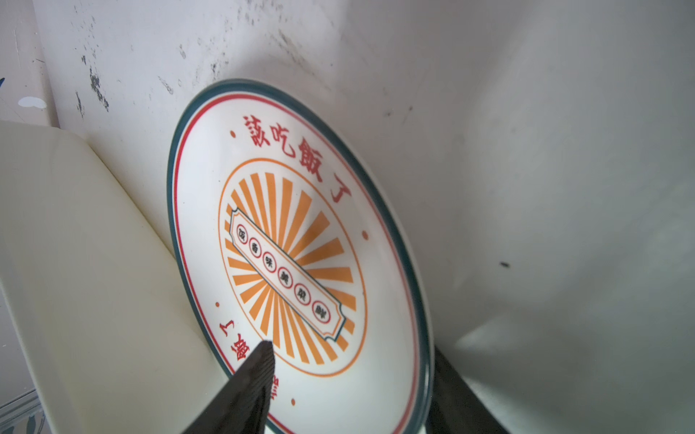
> Is my end effector aligned on the sunburst plate @ 293,244 inside 21 millimetres? (yes/no)
no
> Depth estimate for the sunburst plate @ 293,244, please. Reply in plain English.
Its depth is about 110 millimetres.
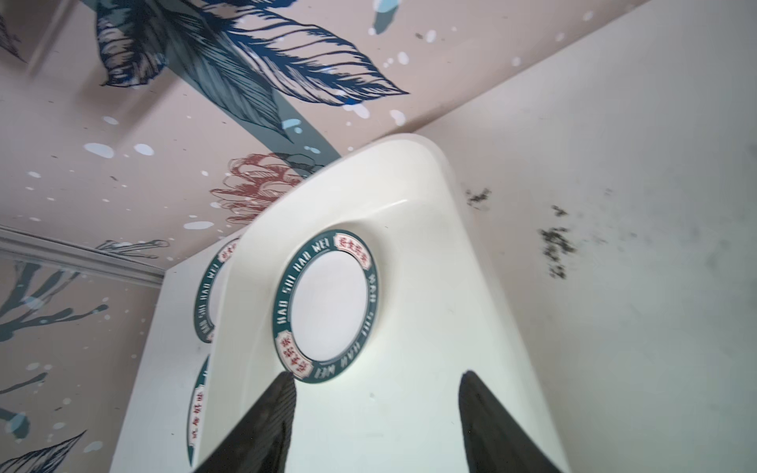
> Depth estimate for the bin plate @ 325,306, please. Reply in plain English.
Its depth is about 349 millimetres.
